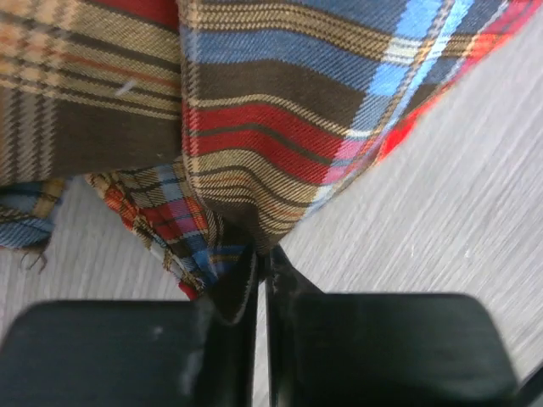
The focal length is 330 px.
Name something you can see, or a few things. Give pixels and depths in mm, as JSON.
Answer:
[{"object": "plaid cloth", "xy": [280, 127], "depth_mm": 89}]

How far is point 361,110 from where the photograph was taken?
81mm

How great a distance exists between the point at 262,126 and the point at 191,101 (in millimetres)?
20

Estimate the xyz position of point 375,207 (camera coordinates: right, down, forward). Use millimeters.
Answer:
(49, 1, 157)

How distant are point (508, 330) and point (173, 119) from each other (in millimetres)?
243

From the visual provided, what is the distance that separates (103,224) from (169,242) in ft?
0.106

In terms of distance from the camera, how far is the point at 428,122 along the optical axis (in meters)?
0.143

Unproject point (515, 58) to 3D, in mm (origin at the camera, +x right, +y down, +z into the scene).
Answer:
(100, -61, 136)

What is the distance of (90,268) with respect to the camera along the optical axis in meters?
0.149

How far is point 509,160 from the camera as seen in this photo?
0.157 metres

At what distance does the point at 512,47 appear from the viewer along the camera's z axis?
0.134 meters

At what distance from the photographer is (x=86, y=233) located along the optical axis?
0.464 feet

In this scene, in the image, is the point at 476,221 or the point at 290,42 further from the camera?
the point at 476,221

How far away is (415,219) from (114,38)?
0.147 m

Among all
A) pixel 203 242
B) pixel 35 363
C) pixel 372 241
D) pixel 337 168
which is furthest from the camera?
pixel 372 241

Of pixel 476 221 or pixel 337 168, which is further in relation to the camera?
pixel 476 221

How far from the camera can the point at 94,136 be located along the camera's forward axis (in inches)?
3.25

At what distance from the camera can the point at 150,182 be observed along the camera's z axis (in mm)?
124
